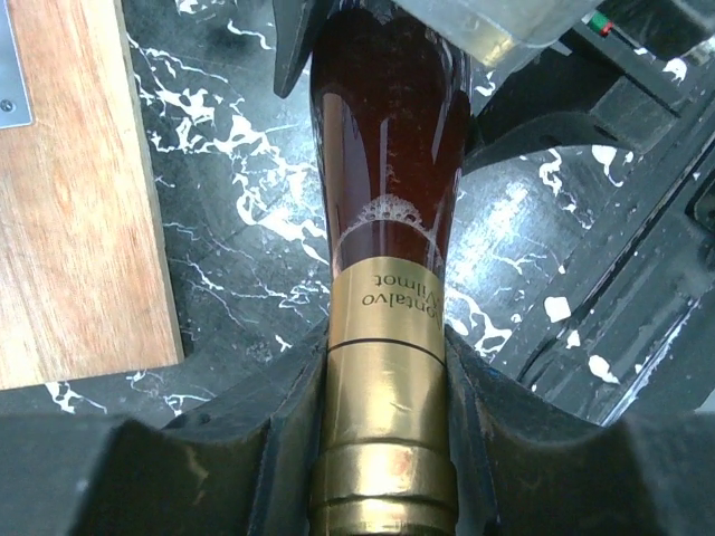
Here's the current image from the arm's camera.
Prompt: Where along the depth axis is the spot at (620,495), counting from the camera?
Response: Somewhere near 37 millimeters.

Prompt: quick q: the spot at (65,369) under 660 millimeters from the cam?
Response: Yep

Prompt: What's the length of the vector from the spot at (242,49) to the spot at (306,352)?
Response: It comes to 285 millimeters.

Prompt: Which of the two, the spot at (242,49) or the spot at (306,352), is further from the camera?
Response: The more distant is the spot at (242,49).

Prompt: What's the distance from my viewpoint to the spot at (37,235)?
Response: Roughly 333 millimeters from the viewpoint.

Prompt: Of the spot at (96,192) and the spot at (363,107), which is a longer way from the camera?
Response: The spot at (96,192) is more distant.

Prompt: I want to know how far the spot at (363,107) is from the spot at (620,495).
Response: approx 144 millimeters

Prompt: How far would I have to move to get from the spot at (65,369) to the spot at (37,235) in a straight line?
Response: roughly 92 millimeters

